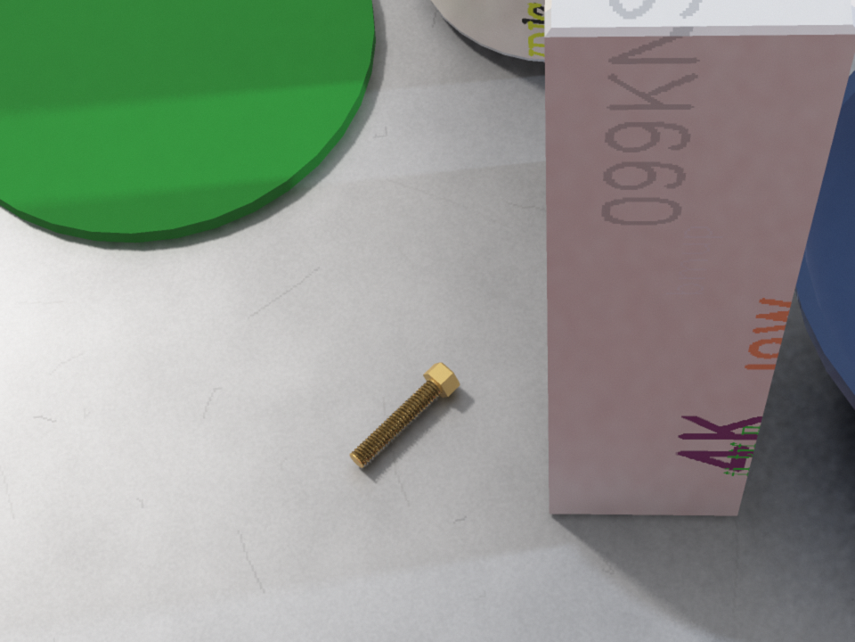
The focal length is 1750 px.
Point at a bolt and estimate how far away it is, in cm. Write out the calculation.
Location: (407, 412)
Edges: (357, 464), (450, 370)
Apparent size = sqrt((450 - 357)^2 + (464 - 370)^2) = 132 px
Physical size ≈ 2.7 cm
Depth = focal length * physical size / apparent size = 1750 * 2.7 / 132 = 35.8 cm
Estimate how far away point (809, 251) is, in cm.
33.1
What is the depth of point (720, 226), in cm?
24.3
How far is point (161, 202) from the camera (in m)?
0.379
